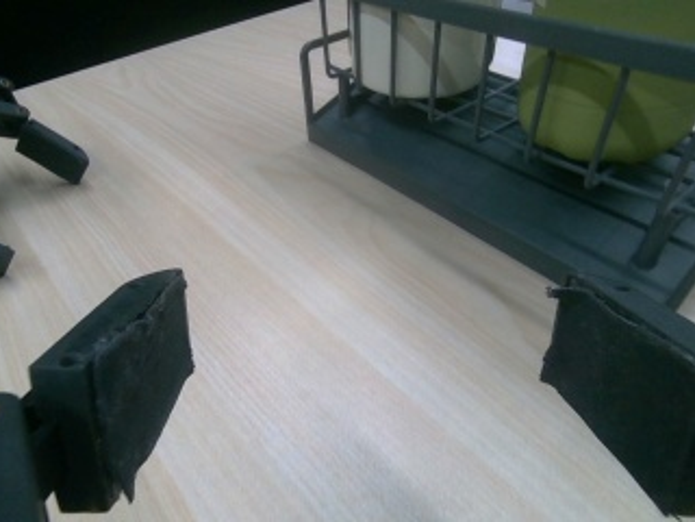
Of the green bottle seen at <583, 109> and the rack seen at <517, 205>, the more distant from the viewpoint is the rack.
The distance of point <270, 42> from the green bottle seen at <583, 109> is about 37.4 cm.
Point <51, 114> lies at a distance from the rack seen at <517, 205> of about 37.1 cm.
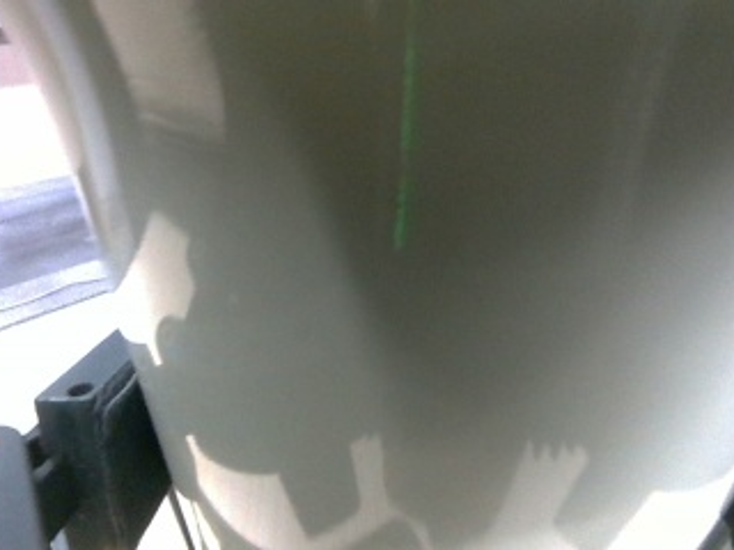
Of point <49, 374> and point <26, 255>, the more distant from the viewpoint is point <26, 255>.
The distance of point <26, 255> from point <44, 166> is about 49.4 cm.
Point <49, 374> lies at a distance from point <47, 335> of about 3.9 cm.
